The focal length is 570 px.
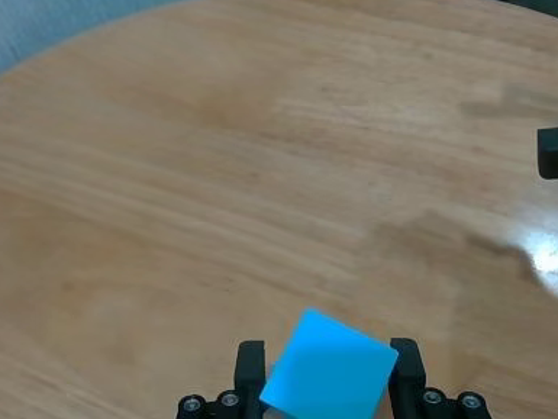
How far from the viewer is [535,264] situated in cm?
26.9

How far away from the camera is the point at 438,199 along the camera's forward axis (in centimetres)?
29.1

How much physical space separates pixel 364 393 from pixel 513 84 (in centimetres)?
24.3

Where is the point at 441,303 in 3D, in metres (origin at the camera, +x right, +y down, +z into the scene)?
(0.075, 0.044, 0.263)

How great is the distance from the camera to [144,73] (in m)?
0.352

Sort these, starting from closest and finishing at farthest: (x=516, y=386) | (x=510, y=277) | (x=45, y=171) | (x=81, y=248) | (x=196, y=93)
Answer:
(x=516, y=386)
(x=510, y=277)
(x=81, y=248)
(x=45, y=171)
(x=196, y=93)

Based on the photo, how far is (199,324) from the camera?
267 millimetres

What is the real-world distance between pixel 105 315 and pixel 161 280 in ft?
0.101

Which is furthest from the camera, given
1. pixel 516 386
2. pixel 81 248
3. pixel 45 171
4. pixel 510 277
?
pixel 45 171

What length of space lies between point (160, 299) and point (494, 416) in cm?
15.9

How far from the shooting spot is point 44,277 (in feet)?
0.938

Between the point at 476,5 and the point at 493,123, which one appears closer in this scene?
the point at 493,123

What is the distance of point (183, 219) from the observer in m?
0.297

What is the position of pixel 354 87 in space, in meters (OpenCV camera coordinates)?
(0.044, -0.071, 0.332)

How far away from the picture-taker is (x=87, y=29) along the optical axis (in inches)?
16.15

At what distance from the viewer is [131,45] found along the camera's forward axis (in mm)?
366

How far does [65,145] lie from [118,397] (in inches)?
5.92

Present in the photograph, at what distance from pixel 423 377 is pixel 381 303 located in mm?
114

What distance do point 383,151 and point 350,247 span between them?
6.1 cm

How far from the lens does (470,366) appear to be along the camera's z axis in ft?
0.812

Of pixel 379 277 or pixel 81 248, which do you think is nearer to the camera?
pixel 379 277

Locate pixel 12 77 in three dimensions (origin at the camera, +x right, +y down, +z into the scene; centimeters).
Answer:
(-16.8, -8.3, 35.9)

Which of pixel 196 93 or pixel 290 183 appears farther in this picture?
pixel 196 93
